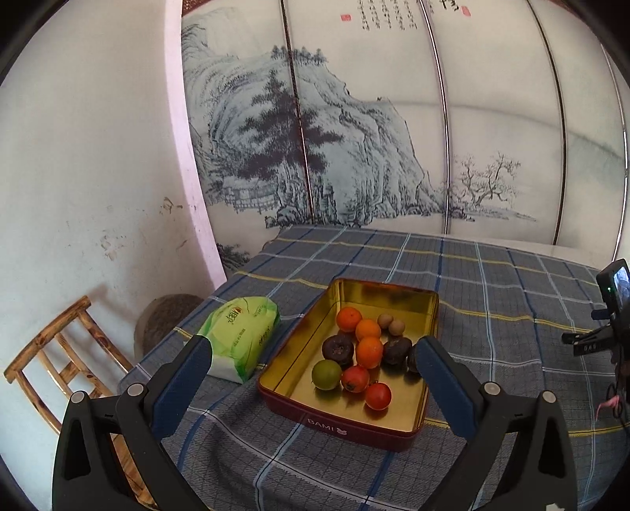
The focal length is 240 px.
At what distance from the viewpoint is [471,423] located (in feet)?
0.173

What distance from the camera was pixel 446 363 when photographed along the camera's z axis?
79 millimetres

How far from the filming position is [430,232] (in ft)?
2.629

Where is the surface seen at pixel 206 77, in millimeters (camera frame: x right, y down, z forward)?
(-436, -773, 685)

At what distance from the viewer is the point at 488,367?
0.799 ft

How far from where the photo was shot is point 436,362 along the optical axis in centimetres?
8.4

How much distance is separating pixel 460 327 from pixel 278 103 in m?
0.849

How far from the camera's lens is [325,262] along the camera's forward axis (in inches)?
22.67

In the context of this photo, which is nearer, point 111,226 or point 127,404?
point 127,404

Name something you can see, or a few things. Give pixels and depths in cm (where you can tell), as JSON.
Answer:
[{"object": "clamp", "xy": [610, 314]}, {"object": "dark red tin", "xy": [335, 425], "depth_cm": 19.5}, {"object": "wooden chair", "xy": [71, 353]}, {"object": "green tissue pack", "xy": [240, 338], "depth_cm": 29.3}, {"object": "painted screen", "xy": [354, 137], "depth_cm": 71.4}, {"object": "green fruit", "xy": [326, 374], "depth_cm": 25.6}]

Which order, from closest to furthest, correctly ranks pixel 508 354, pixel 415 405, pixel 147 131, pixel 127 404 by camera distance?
pixel 127 404 < pixel 415 405 < pixel 508 354 < pixel 147 131

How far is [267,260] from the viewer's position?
624 mm

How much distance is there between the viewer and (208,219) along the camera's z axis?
1.027 meters

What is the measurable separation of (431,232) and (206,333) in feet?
2.608

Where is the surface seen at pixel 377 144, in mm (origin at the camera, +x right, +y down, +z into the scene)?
(211, -406, 706)

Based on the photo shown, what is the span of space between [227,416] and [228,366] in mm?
66

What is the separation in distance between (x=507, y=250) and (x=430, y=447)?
1.947 ft

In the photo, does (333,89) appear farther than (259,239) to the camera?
No
